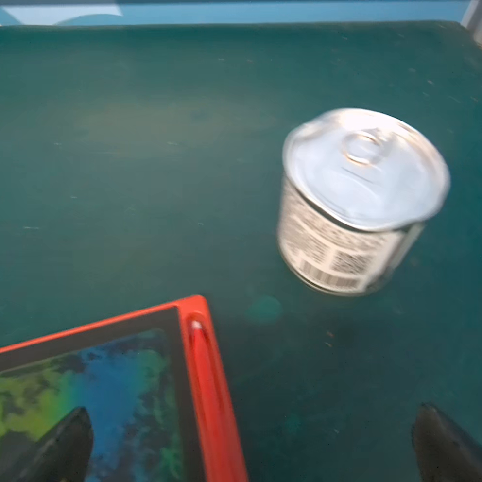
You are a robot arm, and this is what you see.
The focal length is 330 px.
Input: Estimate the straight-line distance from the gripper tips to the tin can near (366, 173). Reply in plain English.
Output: Distance is 4.9 in.
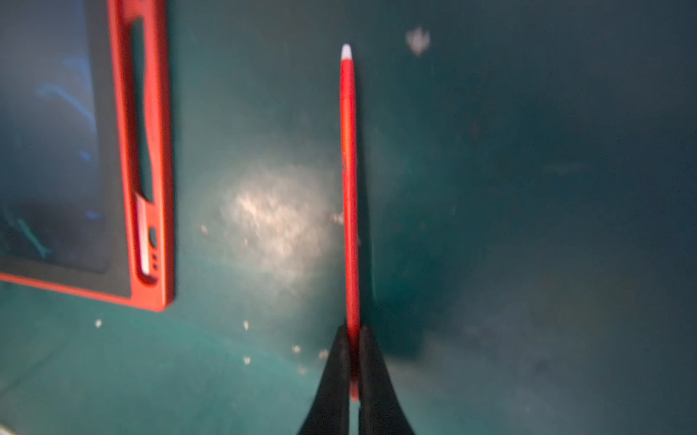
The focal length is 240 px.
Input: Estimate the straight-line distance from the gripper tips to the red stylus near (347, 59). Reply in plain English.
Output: Distance is 3.7 in.
